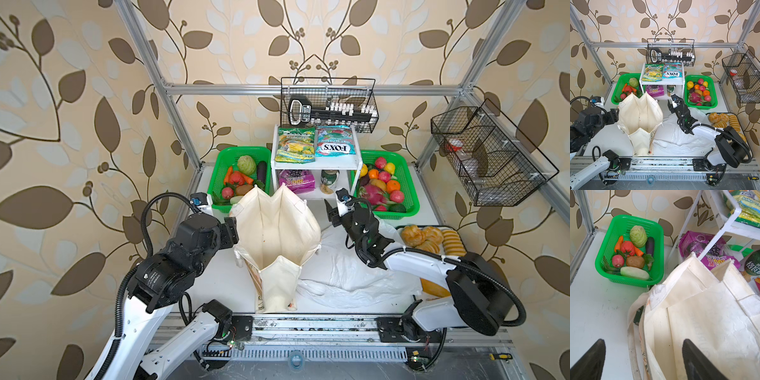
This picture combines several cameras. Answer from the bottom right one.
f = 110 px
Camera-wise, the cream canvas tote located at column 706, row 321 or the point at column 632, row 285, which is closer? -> The cream canvas tote located at column 706, row 321.
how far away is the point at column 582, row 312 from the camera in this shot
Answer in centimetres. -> About 34.2 centimetres.
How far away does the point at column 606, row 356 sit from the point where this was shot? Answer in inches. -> About 12.4 inches.
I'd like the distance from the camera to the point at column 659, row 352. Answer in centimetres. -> About 38.0 centimetres.
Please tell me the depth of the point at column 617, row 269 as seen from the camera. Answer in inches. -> About 17.0 inches.
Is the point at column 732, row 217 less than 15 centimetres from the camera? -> No.
